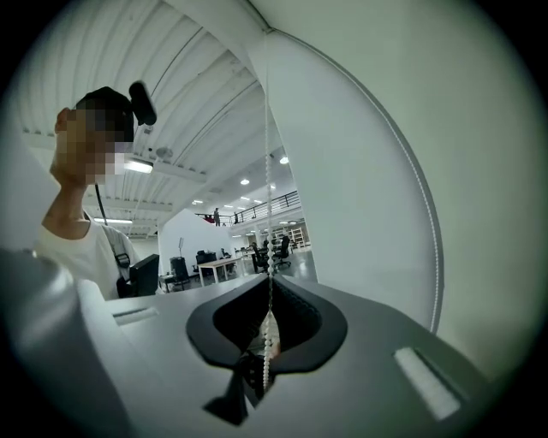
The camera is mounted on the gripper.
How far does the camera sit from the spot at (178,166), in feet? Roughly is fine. 6 ft
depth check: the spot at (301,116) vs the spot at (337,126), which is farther The spot at (301,116)
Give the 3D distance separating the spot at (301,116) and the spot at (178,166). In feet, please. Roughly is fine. 8 ft
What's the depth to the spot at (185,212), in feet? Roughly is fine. 14 ft
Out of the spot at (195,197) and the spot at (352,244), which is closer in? The spot at (352,244)
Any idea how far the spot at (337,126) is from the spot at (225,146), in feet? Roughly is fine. 6 ft
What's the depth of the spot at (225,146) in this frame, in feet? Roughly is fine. 6 ft
